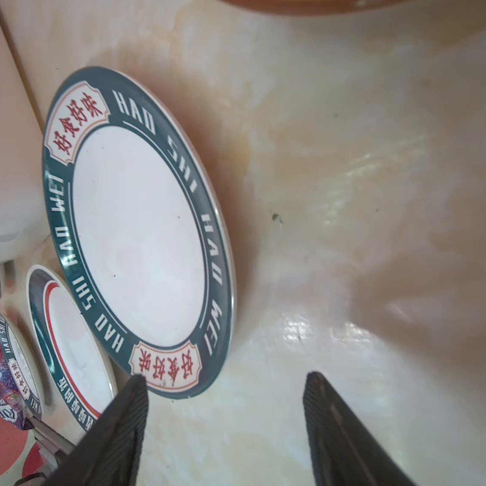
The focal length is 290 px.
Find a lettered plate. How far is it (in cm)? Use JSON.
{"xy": [139, 229], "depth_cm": 17.0}
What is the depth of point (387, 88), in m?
0.083
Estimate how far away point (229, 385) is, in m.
0.164
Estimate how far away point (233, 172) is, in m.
0.125
